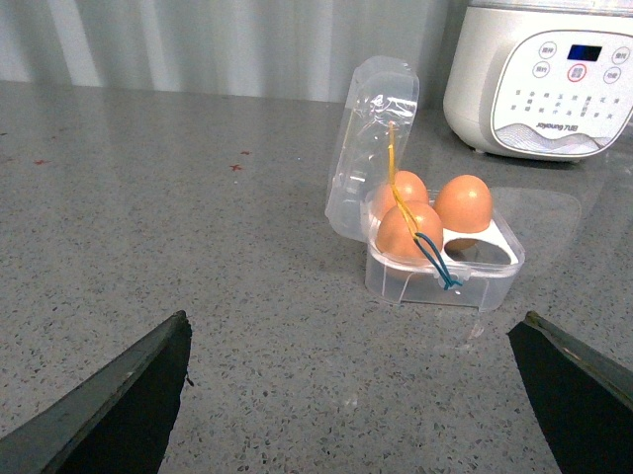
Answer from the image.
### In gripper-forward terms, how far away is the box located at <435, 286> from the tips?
12.0 cm.

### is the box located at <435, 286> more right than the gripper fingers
Yes.

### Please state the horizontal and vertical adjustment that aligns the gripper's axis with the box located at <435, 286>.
Right: 6.6 cm, down: 7.6 cm.

